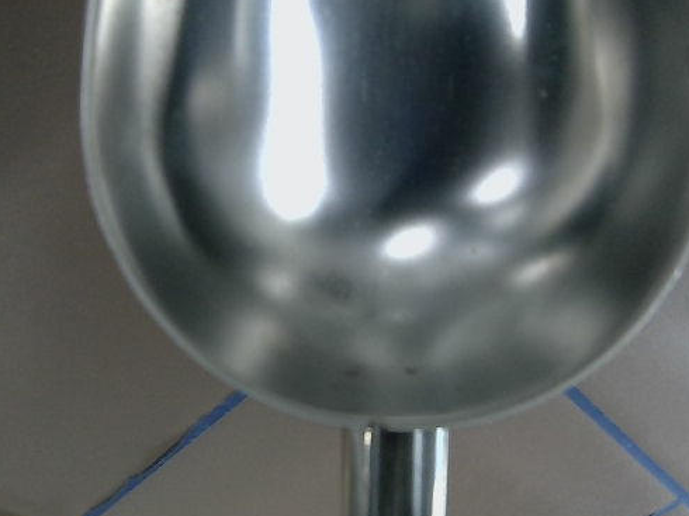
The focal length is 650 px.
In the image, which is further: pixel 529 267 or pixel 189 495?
pixel 189 495

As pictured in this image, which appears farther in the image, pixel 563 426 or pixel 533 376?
pixel 563 426

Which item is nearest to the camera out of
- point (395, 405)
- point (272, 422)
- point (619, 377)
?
point (395, 405)

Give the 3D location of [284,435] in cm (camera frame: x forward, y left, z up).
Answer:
(44.6, 4.1, -12.2)

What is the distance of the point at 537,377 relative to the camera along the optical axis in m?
0.113

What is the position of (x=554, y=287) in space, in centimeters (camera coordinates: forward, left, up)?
(11.6, -3.7, -0.5)

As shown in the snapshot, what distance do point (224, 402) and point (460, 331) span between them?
33.1cm

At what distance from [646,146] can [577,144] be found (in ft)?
0.041

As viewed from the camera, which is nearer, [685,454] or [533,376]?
[533,376]

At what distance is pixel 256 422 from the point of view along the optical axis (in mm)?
434

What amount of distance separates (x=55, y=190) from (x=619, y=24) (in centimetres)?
27.4

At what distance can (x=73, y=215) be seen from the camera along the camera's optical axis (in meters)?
0.327

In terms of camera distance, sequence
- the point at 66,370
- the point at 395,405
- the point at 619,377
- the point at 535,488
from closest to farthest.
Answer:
the point at 395,405
the point at 66,370
the point at 619,377
the point at 535,488

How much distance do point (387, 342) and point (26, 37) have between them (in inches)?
9.62

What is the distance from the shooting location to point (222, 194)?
120 millimetres

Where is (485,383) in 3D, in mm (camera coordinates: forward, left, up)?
(111, -24, -21)

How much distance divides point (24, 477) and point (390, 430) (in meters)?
0.400

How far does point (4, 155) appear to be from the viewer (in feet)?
0.993

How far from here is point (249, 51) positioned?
0.407ft

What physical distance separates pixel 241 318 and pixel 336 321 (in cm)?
1.7

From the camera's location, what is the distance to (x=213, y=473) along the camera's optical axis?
0.454 meters

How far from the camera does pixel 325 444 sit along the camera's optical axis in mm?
460

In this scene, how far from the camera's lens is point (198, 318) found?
11.1cm
